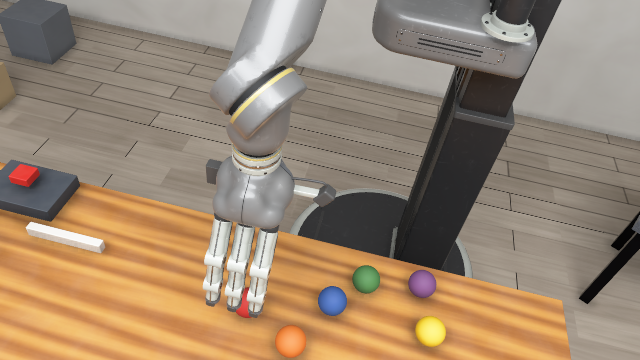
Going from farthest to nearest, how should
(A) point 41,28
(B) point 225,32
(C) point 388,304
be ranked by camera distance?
(B) point 225,32 > (A) point 41,28 > (C) point 388,304

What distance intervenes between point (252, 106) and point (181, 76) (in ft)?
7.26

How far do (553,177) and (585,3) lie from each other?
78.6cm

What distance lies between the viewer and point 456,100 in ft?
3.48

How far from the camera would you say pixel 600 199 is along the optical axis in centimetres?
227.4

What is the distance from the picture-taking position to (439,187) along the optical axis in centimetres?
118.6

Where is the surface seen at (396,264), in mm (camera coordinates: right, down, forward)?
(146, 161, 953)

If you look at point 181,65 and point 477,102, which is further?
point 181,65

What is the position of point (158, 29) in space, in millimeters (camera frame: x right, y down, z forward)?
(-901, -840, 2791)

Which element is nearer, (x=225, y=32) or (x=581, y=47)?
(x=581, y=47)

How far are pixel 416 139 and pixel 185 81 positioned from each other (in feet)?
3.92

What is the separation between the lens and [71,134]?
2.17m

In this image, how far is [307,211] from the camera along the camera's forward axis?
1674 mm

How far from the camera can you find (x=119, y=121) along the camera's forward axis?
2270 millimetres

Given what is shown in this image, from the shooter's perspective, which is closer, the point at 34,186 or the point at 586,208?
the point at 34,186

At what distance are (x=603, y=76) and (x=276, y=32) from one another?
7.957ft

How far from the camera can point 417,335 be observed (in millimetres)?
826

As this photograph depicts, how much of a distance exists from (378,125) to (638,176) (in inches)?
50.37

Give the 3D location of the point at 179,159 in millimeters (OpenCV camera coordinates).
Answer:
(-602, -88, 2143)

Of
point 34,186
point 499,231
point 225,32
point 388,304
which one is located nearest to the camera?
point 388,304

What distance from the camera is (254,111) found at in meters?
0.50

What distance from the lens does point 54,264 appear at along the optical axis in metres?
0.87

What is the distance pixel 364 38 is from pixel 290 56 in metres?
2.15
